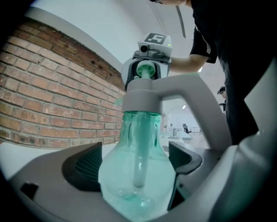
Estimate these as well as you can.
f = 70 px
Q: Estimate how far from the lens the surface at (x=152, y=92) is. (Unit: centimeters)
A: 8.3 centimeters
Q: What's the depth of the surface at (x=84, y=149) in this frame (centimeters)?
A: 6.6 centimeters
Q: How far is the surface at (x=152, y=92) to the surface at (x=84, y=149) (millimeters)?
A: 119 millimeters
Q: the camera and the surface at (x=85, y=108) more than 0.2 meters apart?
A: Yes
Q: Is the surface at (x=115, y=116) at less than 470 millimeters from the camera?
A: No
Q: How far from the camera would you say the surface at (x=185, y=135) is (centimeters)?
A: 106.4 centimeters
